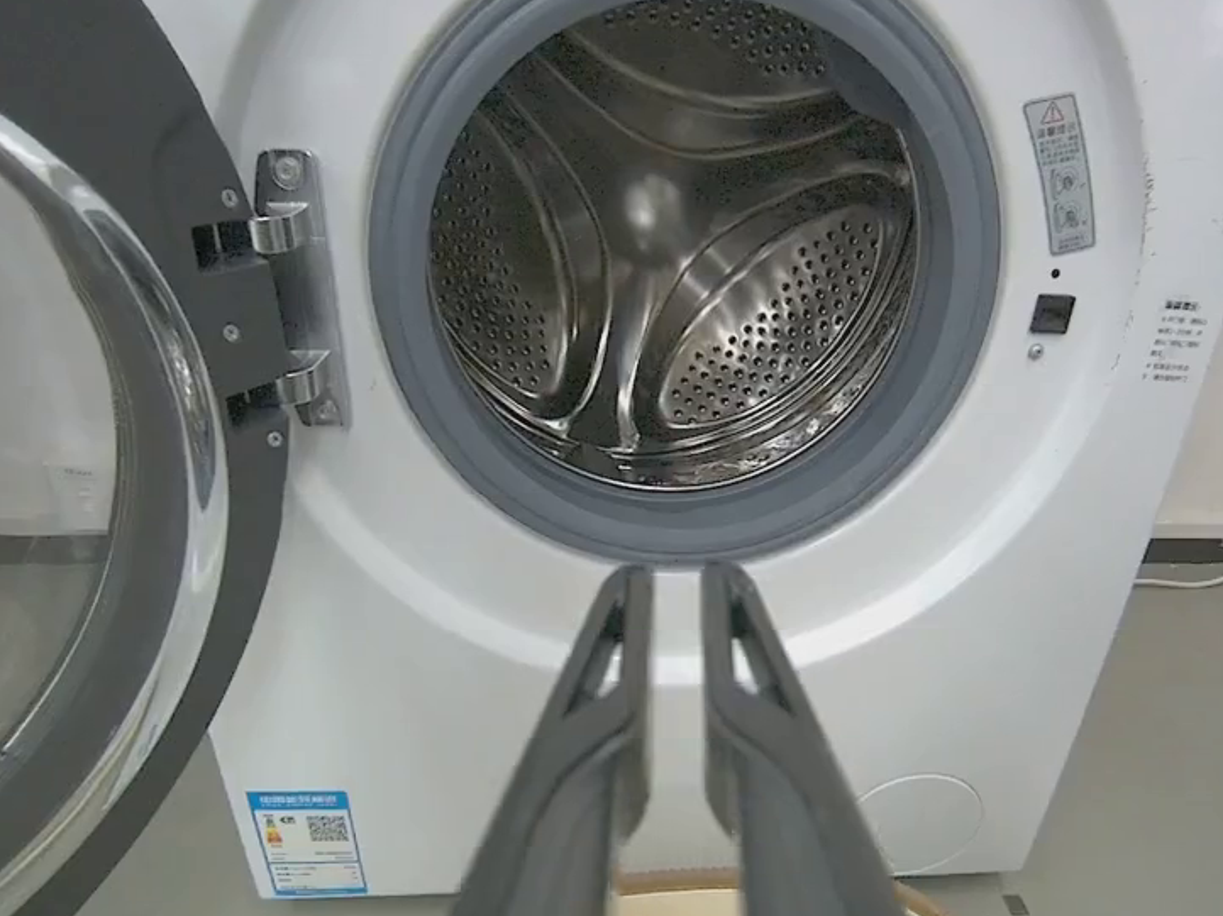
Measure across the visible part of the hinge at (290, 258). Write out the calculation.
True span ≈ 13.8 cm
Edge pixels: (275, 149), (314, 424)
Span in the image = √((314 − 275)² + (424 − 149)²) = 278 px
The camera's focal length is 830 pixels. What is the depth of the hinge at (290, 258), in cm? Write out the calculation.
Distance from the camera = focal length × true span ÷ span in the image = 830 × 13.8 ÷ 278 = 41.2 cm
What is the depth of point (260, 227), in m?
0.374
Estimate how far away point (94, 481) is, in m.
0.315
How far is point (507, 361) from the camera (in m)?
0.798
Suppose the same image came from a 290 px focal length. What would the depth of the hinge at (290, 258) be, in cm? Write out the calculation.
Distance from the camera = focal length × true span ÷ span in the image = 290 × 13.8 ÷ 278 = 14.4 cm
